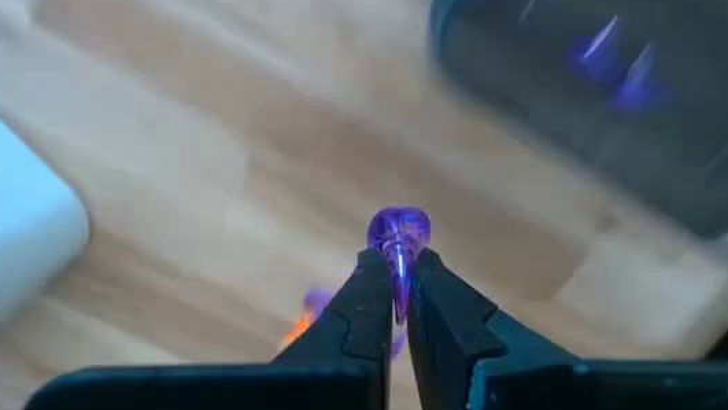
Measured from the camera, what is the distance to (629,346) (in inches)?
9.40

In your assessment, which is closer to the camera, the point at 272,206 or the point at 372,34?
the point at 372,34

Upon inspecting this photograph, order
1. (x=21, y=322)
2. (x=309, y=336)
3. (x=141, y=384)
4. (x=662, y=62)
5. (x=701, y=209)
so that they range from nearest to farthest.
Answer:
1. (x=141, y=384)
2. (x=309, y=336)
3. (x=662, y=62)
4. (x=701, y=209)
5. (x=21, y=322)

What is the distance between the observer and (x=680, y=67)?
194mm

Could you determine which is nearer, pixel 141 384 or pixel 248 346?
pixel 141 384

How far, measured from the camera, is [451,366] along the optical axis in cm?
6.8

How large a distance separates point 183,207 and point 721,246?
27.0cm

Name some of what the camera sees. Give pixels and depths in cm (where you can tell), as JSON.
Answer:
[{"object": "purple trinket", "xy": [395, 239]}, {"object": "dark tray", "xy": [628, 73], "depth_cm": 19.6}]

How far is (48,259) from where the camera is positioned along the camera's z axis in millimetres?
197

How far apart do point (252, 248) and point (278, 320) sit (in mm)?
43

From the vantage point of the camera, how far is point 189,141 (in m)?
0.214

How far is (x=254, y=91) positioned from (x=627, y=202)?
18.6 centimetres

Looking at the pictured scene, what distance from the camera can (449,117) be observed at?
20.7 centimetres

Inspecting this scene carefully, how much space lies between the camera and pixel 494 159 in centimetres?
21.2

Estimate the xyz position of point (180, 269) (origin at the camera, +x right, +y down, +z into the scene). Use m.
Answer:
(-0.097, 0.034, 0.234)

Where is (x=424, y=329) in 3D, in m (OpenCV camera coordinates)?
(0.011, 0.023, 0.083)

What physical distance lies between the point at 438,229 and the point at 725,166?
0.137 meters

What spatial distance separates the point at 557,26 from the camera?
19.2 centimetres
